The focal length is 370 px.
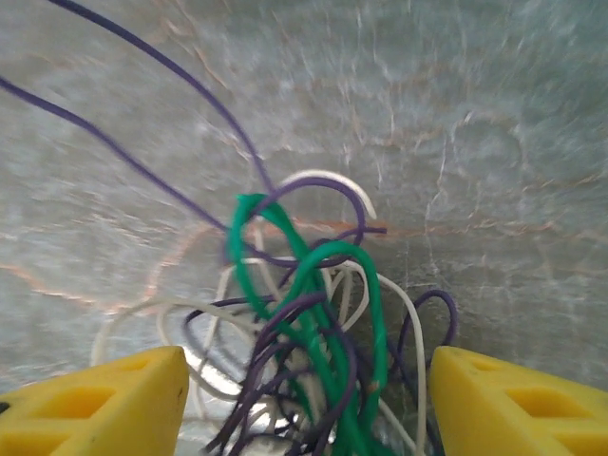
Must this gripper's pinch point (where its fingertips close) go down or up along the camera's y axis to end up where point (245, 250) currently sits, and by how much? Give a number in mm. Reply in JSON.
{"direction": "up", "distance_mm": 25}

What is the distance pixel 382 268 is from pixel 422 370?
1.41 inches

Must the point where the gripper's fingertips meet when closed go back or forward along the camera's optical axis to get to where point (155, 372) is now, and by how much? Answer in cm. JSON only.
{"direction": "back", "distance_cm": 1.7}

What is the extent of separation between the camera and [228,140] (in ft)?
0.49

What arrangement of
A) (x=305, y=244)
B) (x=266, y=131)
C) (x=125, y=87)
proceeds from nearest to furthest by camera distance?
1. (x=305, y=244)
2. (x=266, y=131)
3. (x=125, y=87)

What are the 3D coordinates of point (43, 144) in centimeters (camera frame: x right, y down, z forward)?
(-12.7, -3.8, 17.6)

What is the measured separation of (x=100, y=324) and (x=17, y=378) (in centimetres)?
4.9

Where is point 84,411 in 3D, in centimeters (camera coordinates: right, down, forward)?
(-4.4, 3.7, 7.3)

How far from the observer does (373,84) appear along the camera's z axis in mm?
138

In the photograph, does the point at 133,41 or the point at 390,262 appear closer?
the point at 390,262

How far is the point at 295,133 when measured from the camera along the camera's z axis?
143mm

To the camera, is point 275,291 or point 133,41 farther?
point 133,41

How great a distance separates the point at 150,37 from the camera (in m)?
0.17

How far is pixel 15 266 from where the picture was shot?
17.1 centimetres

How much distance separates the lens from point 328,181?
0.14 m

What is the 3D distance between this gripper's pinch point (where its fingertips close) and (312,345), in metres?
0.007

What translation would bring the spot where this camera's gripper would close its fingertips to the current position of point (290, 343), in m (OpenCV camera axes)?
(-0.005, -0.002, 0.011)

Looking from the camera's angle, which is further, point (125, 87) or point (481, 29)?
point (125, 87)

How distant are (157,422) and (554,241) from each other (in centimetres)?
12.2

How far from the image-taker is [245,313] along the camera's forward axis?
13.9cm

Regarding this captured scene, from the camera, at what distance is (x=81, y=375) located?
7.5 centimetres

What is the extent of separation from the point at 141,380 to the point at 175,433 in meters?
0.02

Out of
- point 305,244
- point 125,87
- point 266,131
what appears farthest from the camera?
point 125,87

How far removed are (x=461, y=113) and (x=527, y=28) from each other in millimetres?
36

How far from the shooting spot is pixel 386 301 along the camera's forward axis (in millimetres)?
127

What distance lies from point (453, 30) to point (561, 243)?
0.08 meters

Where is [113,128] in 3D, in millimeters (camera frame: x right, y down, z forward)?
(-88, -43, 166)
